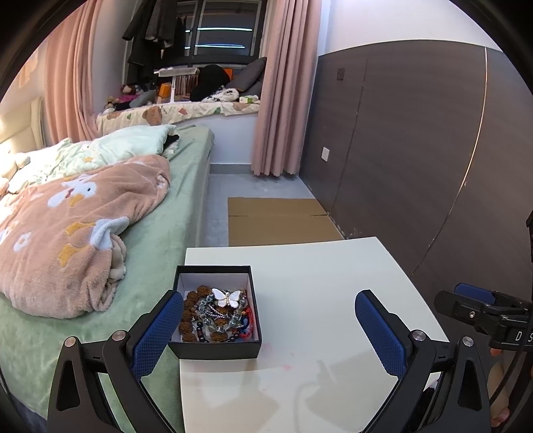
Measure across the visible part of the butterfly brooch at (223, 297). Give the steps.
True size ≈ 3.2 cm
Endpoints: (214, 297), (239, 299)
Size in pixels = √((239 − 214)² + (299 − 297)²) = 25 px
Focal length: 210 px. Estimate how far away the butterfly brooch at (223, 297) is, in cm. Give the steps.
Depth = focal length × true size / size in pixels = 210 × 3.2 / 25 = 26.9 cm
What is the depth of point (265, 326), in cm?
26.8
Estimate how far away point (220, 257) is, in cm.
36.5
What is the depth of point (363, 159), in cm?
97.2
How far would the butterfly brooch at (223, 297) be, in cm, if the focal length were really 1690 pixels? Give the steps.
Depth = focal length × true size / size in pixels = 1690 × 3.2 / 25 = 216.3 cm
